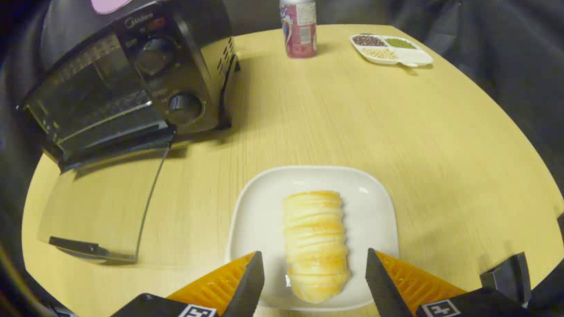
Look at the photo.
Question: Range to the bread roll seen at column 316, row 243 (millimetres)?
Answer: 164 mm

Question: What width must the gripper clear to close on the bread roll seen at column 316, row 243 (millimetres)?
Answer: 49 mm

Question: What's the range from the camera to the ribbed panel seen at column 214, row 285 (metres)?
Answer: 0.093 m

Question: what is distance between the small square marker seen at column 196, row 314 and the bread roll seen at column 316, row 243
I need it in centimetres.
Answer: 11.4 cm

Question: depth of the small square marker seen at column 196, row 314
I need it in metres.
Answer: 0.059 m

